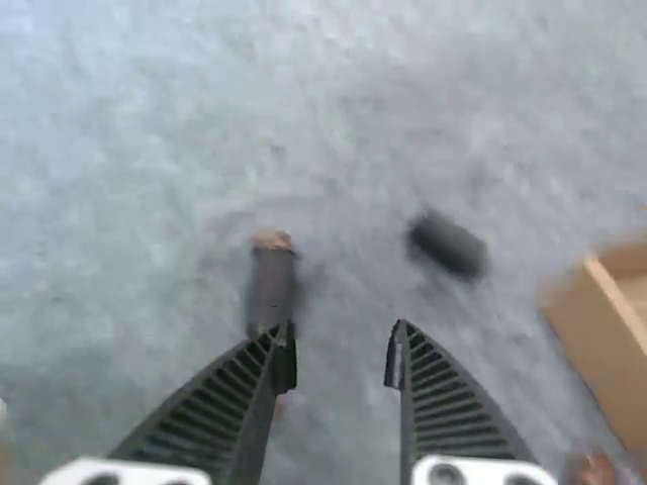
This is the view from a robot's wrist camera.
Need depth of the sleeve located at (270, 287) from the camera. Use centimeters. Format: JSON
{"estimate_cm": 18.3}
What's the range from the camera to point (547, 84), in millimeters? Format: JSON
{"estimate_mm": 269}
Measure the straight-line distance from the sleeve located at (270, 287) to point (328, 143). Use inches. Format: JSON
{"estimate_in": 3.4}
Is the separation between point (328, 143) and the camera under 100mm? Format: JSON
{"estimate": false}
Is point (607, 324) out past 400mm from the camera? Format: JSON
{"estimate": false}
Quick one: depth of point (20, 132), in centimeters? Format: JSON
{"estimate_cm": 22.2}
